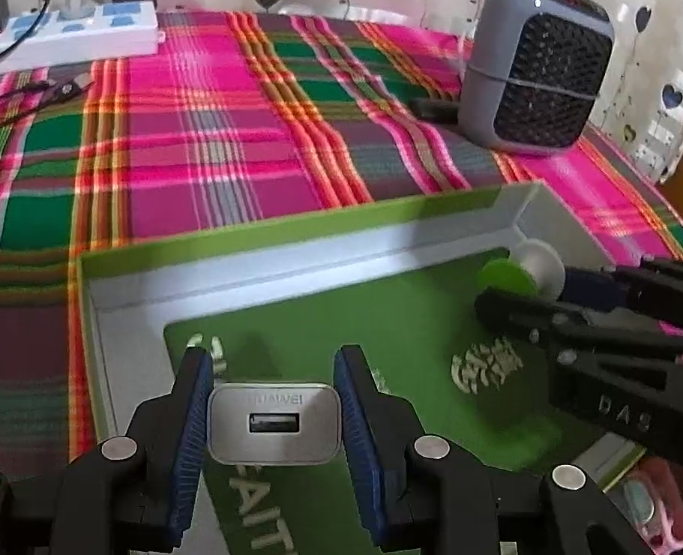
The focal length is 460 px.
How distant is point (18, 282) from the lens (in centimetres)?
16.1

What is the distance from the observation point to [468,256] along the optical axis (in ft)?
0.778

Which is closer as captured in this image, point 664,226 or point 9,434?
point 9,434

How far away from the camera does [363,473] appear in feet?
0.270

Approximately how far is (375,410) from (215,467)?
7.6 cm

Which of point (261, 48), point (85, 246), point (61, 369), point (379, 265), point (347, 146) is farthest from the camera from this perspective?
point (261, 48)

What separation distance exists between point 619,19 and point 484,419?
68.3cm

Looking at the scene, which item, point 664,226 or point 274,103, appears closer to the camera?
point 274,103

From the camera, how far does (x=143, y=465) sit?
0.072 m

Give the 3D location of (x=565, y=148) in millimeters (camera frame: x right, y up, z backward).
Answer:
(178, 95, -321)

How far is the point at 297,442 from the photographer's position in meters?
0.107

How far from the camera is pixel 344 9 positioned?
0.453 meters

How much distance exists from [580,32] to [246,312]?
278mm

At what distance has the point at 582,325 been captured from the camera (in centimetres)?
15.4

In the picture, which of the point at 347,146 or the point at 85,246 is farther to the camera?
the point at 347,146

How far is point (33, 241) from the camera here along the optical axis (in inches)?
6.93

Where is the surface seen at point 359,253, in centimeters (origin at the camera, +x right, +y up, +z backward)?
(0.8, 1.1, -21.1)

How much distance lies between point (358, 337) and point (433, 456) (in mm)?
110

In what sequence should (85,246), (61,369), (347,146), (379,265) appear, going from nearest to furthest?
(61,369) < (85,246) < (379,265) < (347,146)

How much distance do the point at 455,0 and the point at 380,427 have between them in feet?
1.829

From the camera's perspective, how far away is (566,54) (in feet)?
0.859

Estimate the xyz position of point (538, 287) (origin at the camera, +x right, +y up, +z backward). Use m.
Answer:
(0.095, -0.006, -0.208)

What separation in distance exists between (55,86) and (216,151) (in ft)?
0.475
